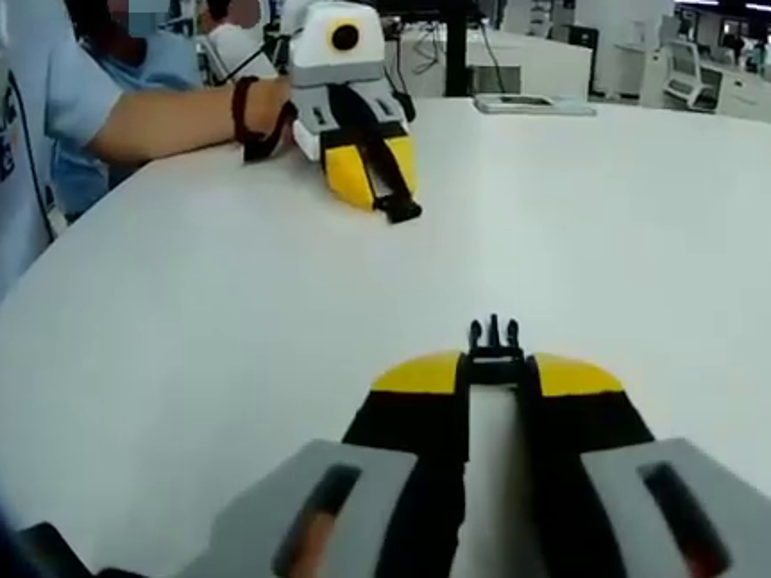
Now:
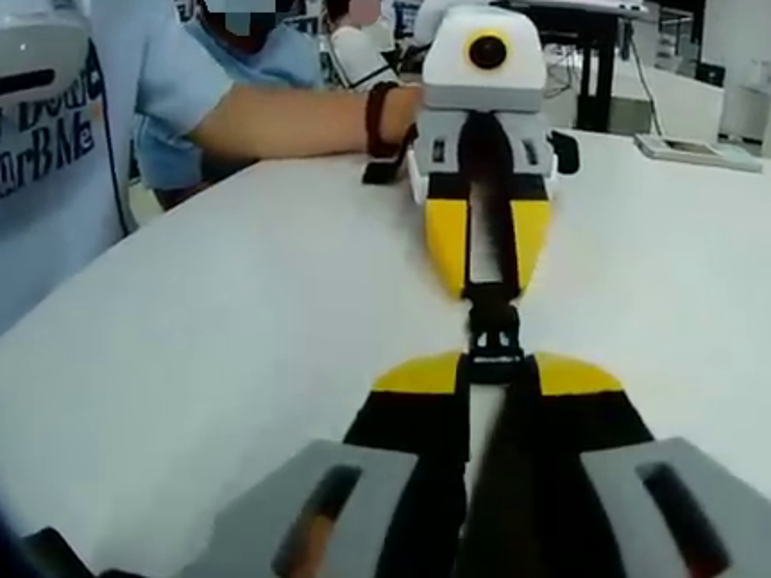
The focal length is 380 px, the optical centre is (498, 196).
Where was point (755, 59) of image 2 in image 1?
[629, 20]
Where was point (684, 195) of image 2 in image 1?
[506, 139]
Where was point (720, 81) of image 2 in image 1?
[593, 42]
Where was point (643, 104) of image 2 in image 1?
[513, 70]
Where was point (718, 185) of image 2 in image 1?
[545, 129]
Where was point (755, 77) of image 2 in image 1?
[630, 37]
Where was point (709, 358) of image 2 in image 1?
[492, 249]
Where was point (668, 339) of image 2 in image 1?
[458, 238]
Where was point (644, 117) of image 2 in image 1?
[515, 81]
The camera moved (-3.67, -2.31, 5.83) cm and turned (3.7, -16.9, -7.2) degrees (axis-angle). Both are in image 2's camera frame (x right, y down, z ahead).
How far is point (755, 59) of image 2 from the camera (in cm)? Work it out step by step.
Same point in image 1: (629, 20)
Lens distortion: too large to triangulate
Depth by eye ≈ 329.4 cm
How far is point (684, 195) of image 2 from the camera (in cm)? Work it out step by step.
Same point in image 1: (506, 139)
Lens distortion: too large to triangulate
Depth by eye ≈ 29.0 cm
